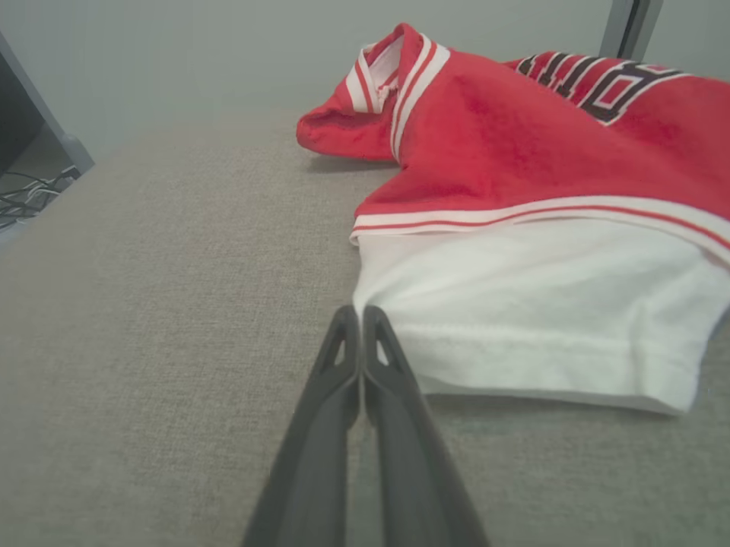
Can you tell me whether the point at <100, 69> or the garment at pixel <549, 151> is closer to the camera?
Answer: the garment at pixel <549, 151>
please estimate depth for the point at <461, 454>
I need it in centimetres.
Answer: 11.9 centimetres
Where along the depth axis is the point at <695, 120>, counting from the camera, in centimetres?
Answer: 14.9 centimetres
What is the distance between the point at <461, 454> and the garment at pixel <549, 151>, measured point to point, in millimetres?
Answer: 127 millimetres
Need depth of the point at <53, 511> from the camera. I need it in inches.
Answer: 4.9 inches
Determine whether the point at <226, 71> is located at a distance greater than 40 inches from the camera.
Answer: no
